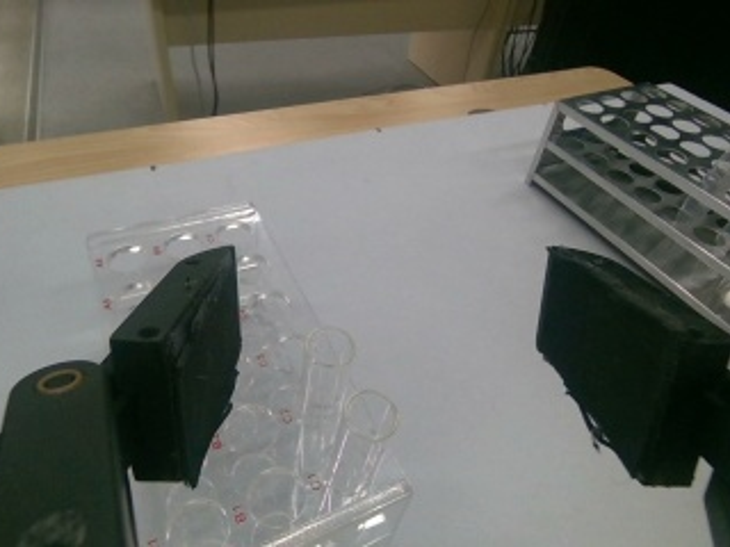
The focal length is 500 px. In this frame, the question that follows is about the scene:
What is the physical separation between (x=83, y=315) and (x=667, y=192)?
0.385 m

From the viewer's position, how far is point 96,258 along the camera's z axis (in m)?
0.208

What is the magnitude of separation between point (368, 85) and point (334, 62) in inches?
10.28

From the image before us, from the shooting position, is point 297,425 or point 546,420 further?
point 546,420

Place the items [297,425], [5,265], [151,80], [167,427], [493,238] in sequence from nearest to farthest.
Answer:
[167,427]
[297,425]
[5,265]
[493,238]
[151,80]

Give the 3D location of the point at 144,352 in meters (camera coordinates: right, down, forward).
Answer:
(-0.031, 0.011, 0.068)

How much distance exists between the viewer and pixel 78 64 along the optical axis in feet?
6.522

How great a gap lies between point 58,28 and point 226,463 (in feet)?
9.111

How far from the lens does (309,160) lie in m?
0.407

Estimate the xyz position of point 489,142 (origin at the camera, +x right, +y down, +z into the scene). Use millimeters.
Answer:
(113, -120, 458)

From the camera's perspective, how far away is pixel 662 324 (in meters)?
0.074

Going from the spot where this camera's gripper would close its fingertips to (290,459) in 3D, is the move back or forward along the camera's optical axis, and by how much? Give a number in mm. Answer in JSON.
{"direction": "forward", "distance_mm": 46}

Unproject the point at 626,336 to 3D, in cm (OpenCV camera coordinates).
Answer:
(4.2, 1.0, 8.2)

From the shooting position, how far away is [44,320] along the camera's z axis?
0.266 metres

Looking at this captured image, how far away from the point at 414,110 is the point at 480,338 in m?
0.320

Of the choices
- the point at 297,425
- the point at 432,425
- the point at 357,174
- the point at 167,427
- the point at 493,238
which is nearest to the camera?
the point at 167,427

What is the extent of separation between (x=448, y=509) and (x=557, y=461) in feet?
0.206

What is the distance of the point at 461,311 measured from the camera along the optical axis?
1.008 ft

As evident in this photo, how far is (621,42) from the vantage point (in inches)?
50.59

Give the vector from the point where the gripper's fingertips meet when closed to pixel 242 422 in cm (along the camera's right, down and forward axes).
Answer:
(-4.5, 4.8, 5.3)

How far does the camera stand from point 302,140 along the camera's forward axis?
466mm

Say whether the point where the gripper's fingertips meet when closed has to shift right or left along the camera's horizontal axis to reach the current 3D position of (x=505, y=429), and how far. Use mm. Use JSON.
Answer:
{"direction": "right", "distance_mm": 66}

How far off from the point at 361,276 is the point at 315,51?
2.200 metres

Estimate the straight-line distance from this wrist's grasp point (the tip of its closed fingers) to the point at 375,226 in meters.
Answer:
0.247

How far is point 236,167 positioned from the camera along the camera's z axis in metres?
0.389

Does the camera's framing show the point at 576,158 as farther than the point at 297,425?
Yes

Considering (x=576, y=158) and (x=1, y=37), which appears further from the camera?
(x=1, y=37)
